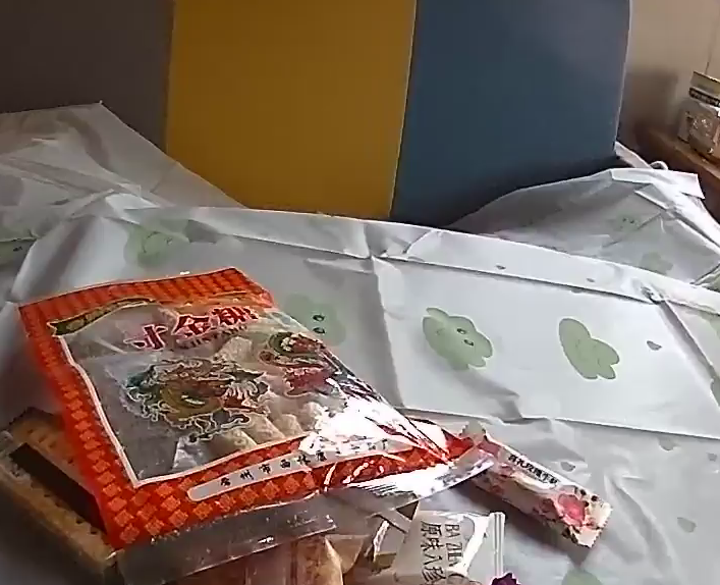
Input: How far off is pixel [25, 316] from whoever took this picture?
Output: About 28.6 cm
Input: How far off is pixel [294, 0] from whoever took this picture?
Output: About 91.6 cm
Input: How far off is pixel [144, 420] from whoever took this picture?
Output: About 21.1 cm
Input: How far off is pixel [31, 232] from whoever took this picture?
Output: About 43.7 cm
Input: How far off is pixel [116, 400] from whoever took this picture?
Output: About 21.9 cm
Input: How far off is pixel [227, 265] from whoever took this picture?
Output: About 41.9 cm
